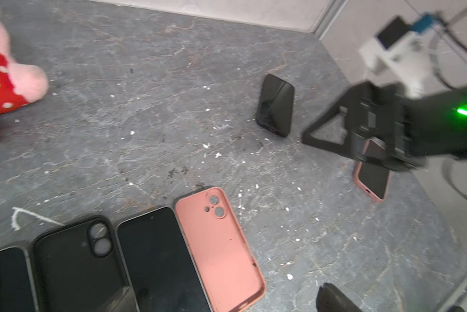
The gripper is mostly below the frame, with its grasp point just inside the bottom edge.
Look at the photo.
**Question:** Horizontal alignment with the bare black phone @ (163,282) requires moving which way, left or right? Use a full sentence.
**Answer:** In the photo, the bare black phone @ (163,282) is found to the left of the gripper.

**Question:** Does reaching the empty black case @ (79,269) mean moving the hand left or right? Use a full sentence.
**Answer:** In this image, the empty black case @ (79,269) sits on the gripper's left.

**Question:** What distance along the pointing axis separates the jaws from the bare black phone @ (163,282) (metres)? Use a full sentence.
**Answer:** Ignoring sideways offset, the bare black phone @ (163,282) is ahead of the fingertips along the gripper's axis by 0.107 metres.

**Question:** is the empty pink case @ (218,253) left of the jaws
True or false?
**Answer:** True.

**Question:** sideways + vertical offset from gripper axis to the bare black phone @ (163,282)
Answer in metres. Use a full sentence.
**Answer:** Aligning the claw with the bare black phone @ (163,282) in the end effector's frame takes 0.074 metres left and 0.119 metres down.

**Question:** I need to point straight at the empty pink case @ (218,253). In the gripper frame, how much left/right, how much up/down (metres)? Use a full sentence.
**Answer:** To center the empty pink case @ (218,253) on the tool axis, the gripper moves 0.011 metres left and 0.118 metres down.

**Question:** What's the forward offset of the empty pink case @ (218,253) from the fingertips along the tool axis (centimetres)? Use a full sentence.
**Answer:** Only counting the approach direction, the empty pink case @ (218,253) is forward of the fingertip plane by 14.8 centimetres.

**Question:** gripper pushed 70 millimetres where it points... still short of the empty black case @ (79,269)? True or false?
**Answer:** True.

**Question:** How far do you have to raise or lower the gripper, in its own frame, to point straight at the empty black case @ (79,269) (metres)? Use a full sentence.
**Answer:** For the arm to point straight at the empty black case @ (79,269), its up/down shift in the gripper's frame is 0.090 metres down.

